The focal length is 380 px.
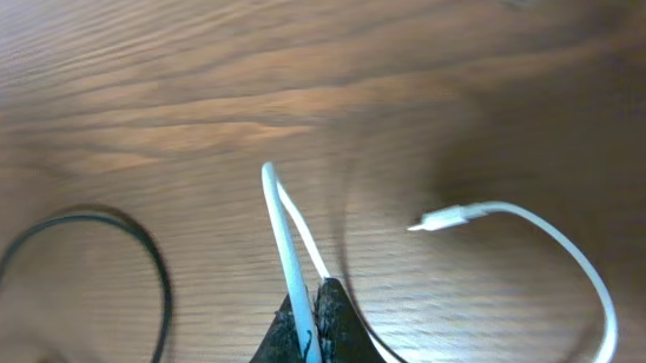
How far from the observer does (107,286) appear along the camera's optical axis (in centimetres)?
23.5

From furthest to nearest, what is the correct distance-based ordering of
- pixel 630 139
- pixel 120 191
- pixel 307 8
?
1. pixel 120 191
2. pixel 307 8
3. pixel 630 139

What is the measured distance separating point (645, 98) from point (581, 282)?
0.077 metres

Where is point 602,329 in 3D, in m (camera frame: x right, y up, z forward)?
(0.107, -0.057, 0.150)

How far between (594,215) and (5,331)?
0.365 meters

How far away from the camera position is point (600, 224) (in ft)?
0.507

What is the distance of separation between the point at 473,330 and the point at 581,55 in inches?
4.90

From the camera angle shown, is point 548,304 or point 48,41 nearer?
point 548,304

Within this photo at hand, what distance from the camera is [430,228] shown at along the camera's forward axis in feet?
0.576

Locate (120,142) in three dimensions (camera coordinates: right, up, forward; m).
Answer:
(-0.135, 0.026, 0.248)

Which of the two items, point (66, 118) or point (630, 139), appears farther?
point (66, 118)

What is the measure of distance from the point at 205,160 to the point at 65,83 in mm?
148

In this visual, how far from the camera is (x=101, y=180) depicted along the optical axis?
0.818 feet

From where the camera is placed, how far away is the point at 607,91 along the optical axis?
0.160 metres

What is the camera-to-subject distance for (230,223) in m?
0.211

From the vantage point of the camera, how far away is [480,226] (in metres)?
0.169

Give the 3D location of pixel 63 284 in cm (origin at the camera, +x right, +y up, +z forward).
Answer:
(-17.6, -7.0, 24.9)

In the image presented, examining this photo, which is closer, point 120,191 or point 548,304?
point 548,304

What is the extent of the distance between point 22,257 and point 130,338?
0.386 feet

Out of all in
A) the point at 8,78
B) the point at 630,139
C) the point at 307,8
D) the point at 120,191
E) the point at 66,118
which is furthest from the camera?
the point at 8,78

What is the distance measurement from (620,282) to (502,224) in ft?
0.148

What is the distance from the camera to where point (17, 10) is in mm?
309

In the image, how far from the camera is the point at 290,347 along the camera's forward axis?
0.067 meters
